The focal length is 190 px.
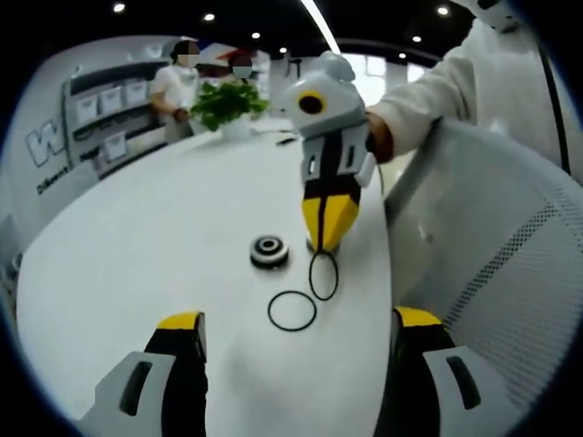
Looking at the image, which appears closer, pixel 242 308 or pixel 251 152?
pixel 242 308

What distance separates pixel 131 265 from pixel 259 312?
20.0 centimetres

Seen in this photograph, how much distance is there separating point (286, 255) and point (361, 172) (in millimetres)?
114

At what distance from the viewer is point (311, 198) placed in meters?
0.18

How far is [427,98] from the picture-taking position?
20.5 centimetres

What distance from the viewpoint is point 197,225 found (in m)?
0.27

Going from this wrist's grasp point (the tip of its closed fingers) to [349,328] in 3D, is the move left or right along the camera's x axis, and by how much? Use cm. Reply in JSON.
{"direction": "right", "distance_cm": 4.3}

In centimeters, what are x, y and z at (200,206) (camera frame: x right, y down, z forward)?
(-16.9, -3.2, 31.8)

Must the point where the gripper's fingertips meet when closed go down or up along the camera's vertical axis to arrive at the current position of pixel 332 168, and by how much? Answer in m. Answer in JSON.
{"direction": "up", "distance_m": 0.114}

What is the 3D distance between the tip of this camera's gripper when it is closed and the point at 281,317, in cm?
5.1

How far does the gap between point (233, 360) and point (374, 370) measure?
0.368 ft

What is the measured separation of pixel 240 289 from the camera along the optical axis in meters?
0.18

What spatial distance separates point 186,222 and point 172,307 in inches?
6.25

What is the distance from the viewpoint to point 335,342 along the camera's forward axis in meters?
0.14

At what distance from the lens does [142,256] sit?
21.0 cm

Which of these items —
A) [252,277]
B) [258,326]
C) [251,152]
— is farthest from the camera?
[251,152]

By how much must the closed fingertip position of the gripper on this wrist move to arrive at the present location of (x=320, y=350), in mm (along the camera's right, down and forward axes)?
(16, 43, 15)

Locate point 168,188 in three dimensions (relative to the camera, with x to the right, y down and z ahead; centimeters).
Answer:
(-31.2, -8.9, 40.0)

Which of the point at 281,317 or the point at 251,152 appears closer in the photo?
the point at 281,317

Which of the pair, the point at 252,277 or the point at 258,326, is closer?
the point at 258,326

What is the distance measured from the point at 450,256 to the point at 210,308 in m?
0.26

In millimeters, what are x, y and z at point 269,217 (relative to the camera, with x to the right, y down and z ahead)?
(-39, -10, 286)

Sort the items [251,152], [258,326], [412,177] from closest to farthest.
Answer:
[258,326], [412,177], [251,152]

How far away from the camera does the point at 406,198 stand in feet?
0.98

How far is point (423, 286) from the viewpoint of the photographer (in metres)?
0.19

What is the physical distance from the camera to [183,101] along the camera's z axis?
3.474 ft

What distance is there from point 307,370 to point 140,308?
18.1 centimetres
